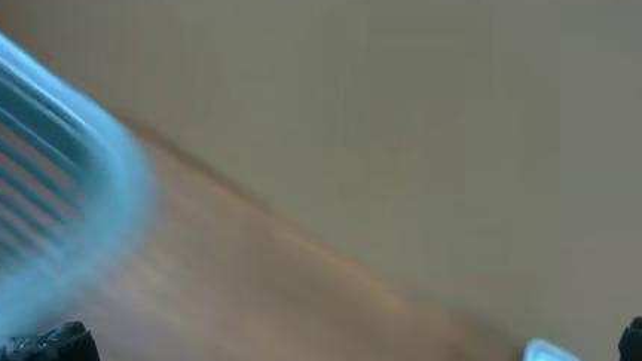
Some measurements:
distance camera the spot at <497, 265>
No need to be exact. It's 55 cm away.
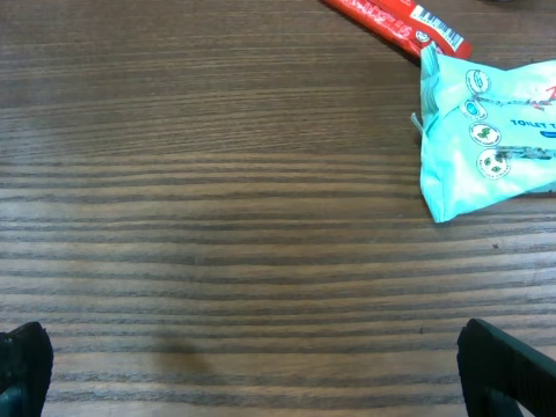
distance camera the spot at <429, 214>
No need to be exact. It's 19 cm away.
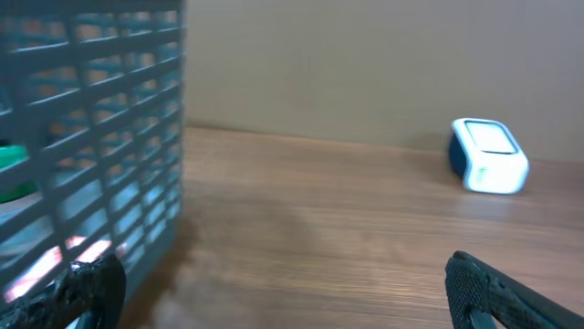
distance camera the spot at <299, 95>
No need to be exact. It's 59 cm away.
